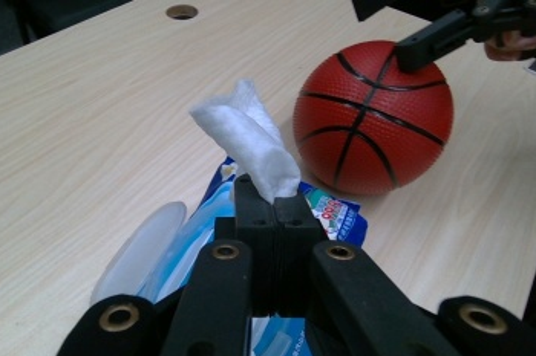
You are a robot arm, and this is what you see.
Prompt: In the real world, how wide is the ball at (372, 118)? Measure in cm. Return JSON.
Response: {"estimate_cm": 11.4}

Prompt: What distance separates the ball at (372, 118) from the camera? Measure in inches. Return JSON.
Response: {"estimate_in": 9.2}

